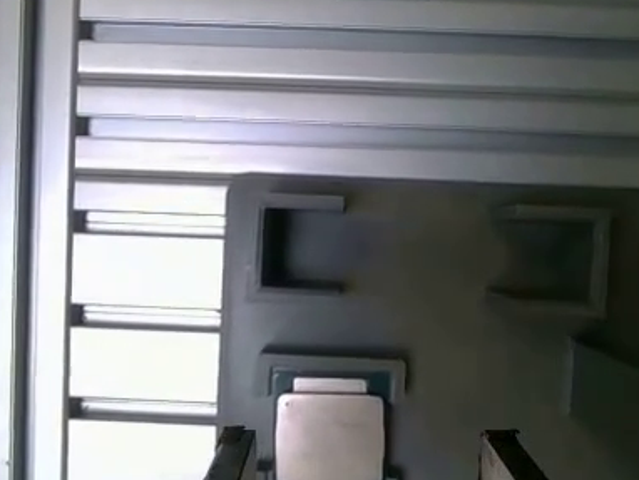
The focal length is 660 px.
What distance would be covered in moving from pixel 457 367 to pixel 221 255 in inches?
4.24

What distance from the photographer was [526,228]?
269mm

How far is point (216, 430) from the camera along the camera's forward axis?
274 mm

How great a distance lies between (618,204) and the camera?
27.0cm

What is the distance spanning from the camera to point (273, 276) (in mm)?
260

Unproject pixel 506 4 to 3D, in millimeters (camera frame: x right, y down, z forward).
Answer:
(77, -97, 273)

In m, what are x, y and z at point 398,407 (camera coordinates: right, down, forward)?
(0.033, 0.069, 0.271)

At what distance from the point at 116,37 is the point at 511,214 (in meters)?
0.176

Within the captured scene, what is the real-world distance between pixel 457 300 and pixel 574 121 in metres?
0.089

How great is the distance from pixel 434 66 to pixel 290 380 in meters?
0.141

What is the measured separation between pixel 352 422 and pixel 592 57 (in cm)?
17.8

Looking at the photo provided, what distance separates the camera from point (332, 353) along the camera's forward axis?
0.883 feet

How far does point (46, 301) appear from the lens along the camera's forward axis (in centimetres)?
27.8

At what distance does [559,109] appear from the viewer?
0.898 ft

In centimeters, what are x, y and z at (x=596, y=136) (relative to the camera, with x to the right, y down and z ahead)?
(11.5, -4.3, 27.4)

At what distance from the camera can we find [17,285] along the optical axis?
277 millimetres

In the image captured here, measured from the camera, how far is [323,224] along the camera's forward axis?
27.0cm

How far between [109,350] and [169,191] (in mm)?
72
